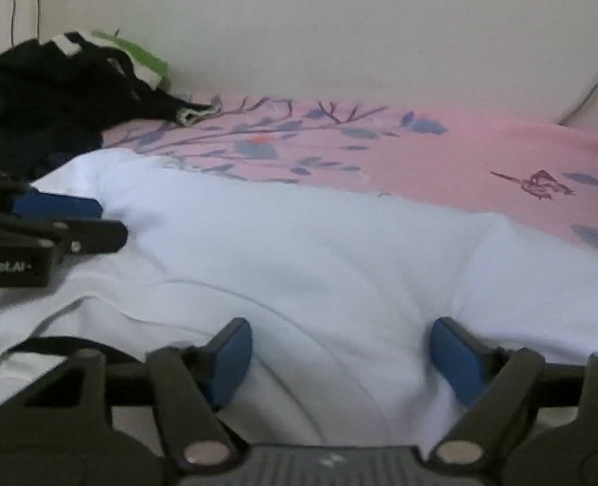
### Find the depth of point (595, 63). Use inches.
About 12.7 inches.

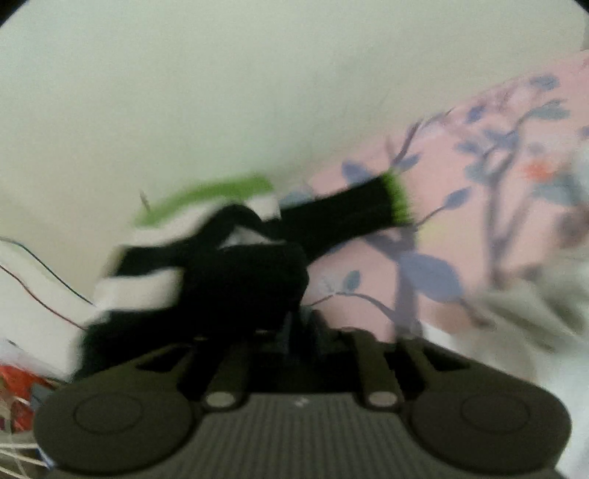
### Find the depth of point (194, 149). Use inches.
About 9.7 inches.

